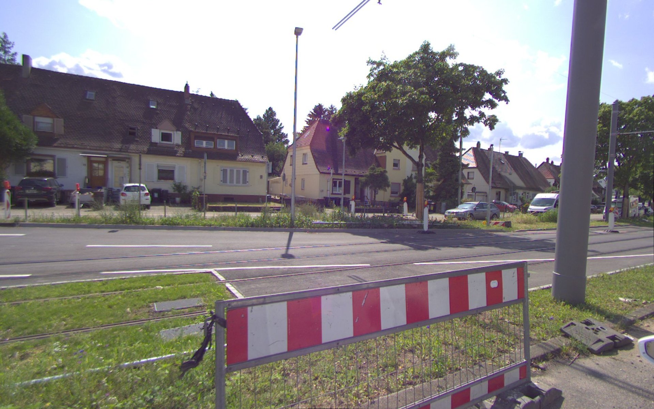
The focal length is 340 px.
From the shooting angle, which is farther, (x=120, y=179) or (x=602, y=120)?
(x=602, y=120)

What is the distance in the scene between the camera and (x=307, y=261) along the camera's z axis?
7.95m

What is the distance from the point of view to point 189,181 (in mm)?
26986

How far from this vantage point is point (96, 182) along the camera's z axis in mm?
24224

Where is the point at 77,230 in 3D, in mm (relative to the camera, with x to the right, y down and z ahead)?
(-8484, 751, 11282)

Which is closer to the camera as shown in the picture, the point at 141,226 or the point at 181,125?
the point at 141,226

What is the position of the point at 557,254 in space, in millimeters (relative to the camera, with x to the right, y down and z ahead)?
(3531, 707, 5200)

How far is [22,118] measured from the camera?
22405 millimetres

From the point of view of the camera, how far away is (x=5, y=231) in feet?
34.3

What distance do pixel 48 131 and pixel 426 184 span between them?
33.1m

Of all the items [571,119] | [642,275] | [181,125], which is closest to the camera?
[571,119]

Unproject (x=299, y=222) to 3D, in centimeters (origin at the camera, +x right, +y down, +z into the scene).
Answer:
(-138, 70, 1549)

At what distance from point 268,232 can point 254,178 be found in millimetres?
17001

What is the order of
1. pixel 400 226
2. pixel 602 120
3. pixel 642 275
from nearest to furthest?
pixel 642 275 → pixel 400 226 → pixel 602 120

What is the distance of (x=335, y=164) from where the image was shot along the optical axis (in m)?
34.1

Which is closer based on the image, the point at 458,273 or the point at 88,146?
the point at 458,273

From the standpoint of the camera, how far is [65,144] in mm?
22855

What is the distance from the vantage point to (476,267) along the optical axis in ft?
26.5

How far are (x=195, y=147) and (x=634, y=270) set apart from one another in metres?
27.4

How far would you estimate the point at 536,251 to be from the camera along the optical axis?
10.9 meters

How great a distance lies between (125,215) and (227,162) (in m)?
15.2

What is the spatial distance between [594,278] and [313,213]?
40.0 ft

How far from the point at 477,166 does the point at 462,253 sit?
43721 millimetres
